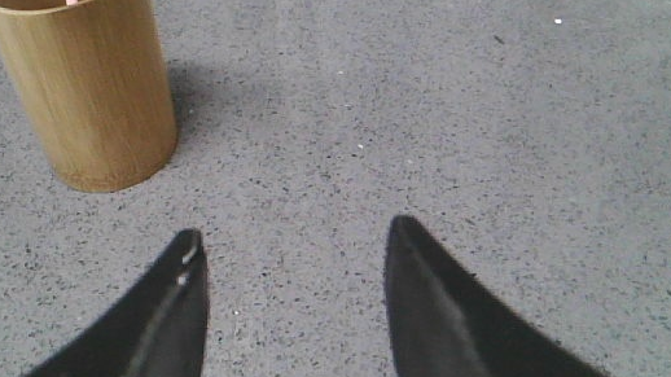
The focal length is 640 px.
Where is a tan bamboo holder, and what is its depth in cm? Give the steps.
Position in the image: (83, 62)
Opposite edges: (15, 87), (156, 30)
Apparent size = sqrt((156 - 15)^2 + (87 - 30)^2) = 152 px
Real size: about 7.6 cm
Distance from the camera = focal length * real size / apparent size = 640 * 7.6 / 152 = 32.0 cm
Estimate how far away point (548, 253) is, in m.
0.34
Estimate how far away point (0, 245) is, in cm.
35.0
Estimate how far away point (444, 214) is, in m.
0.36
